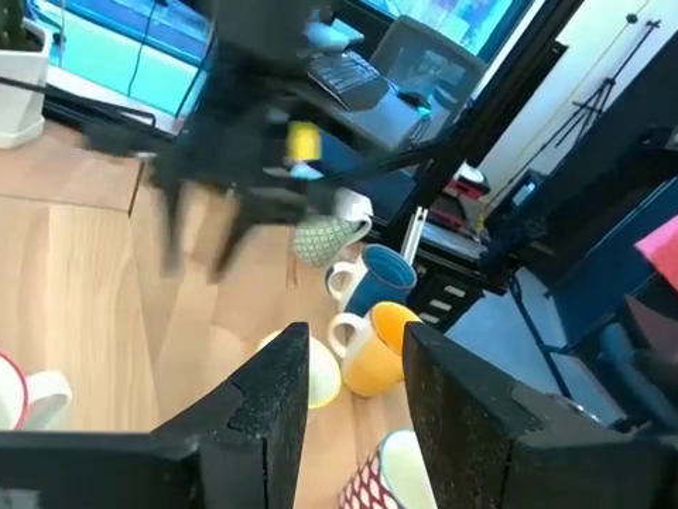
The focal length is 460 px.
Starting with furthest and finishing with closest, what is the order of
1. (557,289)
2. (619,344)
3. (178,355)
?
(557,289)
(619,344)
(178,355)

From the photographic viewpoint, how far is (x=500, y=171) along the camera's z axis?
385.6cm

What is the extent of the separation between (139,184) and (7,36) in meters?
0.242

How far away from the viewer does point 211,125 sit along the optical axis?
303mm

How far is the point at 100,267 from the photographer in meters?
0.479

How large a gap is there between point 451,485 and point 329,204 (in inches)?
11.23

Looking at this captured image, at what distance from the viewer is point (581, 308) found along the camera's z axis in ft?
10.104

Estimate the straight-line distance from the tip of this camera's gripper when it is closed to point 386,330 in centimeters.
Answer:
46.6

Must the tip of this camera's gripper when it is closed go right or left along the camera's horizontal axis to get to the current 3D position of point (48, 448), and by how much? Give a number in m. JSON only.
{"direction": "left", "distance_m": 0.026}

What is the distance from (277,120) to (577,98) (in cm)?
383.8

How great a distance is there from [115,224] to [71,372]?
211 millimetres

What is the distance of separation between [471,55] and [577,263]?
6.203ft

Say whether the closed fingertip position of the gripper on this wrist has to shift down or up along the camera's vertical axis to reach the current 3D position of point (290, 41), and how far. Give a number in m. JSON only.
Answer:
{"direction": "up", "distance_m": 0.142}

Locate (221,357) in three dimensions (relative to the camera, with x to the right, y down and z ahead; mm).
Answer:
(-139, 120, 527)

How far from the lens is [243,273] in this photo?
657 millimetres

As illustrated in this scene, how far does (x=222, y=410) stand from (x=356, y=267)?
0.581 metres

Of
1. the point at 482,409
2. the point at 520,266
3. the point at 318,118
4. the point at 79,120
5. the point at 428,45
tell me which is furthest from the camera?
the point at 428,45

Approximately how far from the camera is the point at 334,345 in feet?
1.924

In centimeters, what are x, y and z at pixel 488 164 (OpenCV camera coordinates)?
(122.9, -74.3, 387.5)

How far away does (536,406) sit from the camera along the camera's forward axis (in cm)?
6.7

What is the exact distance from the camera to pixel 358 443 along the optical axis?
21.10 inches

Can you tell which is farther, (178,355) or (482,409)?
(178,355)

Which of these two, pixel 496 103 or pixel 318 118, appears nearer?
pixel 496 103

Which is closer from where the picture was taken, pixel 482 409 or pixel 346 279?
pixel 482 409

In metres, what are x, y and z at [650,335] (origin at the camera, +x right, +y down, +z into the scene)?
(1.075, 0.282, 1.632)

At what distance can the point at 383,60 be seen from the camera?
2204 millimetres

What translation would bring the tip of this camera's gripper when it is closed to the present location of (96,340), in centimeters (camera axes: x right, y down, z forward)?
(-23.2, 6.1, 30.7)
